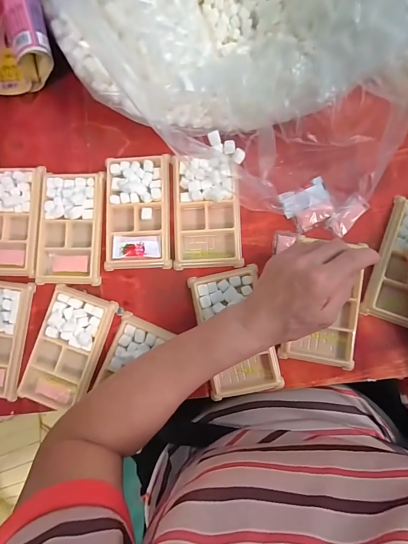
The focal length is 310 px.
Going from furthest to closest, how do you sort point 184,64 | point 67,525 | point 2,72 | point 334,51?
1. point 2,72
2. point 184,64
3. point 334,51
4. point 67,525

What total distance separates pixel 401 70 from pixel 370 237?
6.37 inches

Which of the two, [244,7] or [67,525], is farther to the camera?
[244,7]

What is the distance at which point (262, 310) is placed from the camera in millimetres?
284

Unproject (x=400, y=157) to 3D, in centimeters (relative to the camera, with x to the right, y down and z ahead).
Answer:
(22.7, -13.2, 36.2)

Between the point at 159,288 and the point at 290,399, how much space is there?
195mm

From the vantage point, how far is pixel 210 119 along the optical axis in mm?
359

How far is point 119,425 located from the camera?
0.270m

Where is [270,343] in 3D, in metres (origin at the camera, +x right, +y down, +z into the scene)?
(0.060, 0.064, 0.282)

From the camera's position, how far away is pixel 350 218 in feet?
1.174

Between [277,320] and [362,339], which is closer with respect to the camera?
[277,320]

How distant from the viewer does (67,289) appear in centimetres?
37.2

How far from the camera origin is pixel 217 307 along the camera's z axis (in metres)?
0.354

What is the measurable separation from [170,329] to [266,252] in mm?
142

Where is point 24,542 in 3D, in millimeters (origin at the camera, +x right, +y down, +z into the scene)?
(-109, 165, 191)

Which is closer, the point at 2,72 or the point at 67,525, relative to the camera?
the point at 67,525

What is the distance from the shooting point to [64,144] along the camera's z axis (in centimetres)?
39.9

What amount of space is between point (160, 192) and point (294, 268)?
0.186m

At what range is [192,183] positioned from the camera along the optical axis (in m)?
0.363

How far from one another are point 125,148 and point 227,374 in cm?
30.0

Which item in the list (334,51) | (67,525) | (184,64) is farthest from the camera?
(184,64)

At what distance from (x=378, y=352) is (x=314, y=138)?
9.53 inches

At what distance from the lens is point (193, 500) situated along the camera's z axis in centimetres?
20.1
